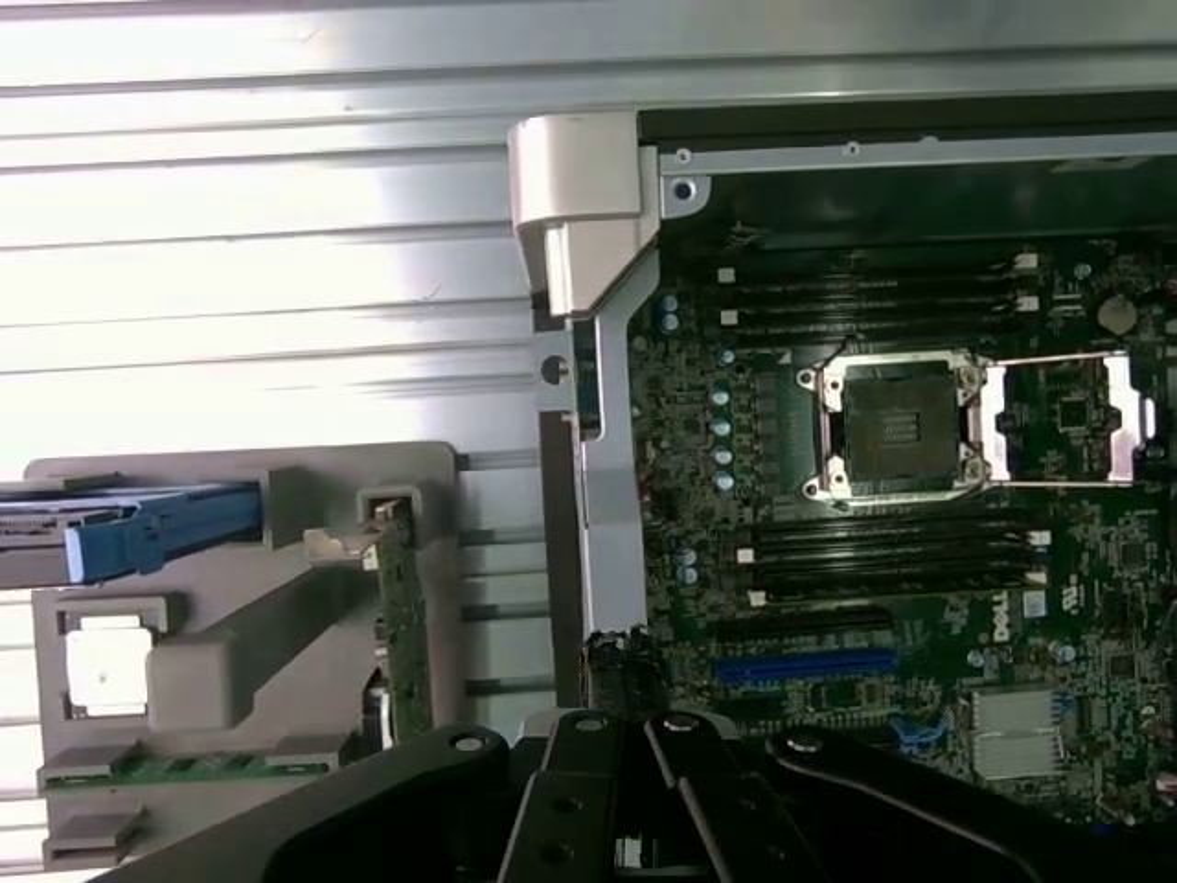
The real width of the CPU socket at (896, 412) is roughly 0.08 m.
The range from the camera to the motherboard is 0.36 m.
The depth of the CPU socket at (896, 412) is 0.36 m.
